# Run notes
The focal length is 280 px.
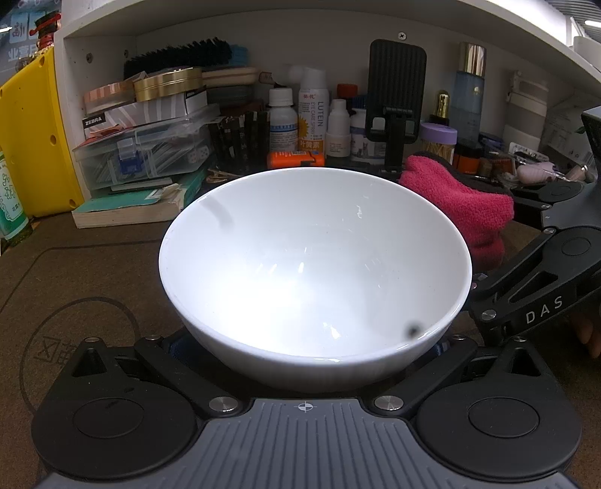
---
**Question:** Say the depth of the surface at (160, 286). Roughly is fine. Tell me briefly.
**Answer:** Maybe 17 cm.

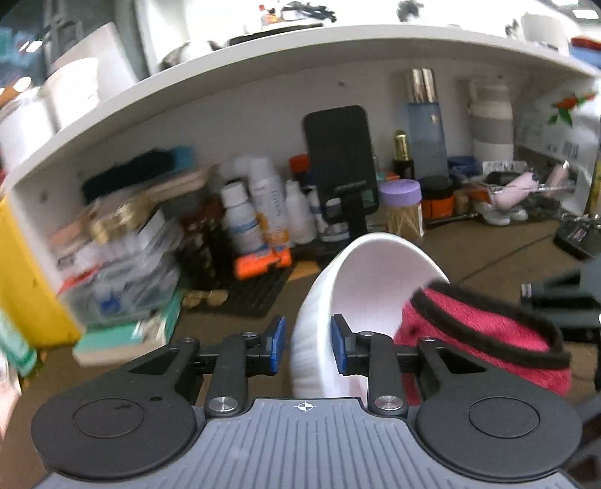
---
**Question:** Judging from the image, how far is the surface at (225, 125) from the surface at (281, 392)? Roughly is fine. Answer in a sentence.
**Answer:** I get 35 cm.

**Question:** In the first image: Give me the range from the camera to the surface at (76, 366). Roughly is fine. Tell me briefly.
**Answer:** Depth: 6 cm.

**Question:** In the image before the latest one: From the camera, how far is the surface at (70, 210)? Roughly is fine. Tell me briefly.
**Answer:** 26 cm or so.

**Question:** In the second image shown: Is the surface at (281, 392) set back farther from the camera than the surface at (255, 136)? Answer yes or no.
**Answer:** No

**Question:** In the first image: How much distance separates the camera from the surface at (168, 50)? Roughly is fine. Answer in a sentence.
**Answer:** I'd estimate 27 cm.

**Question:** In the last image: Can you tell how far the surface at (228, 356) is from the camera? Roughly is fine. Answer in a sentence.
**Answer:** That's 9 cm.

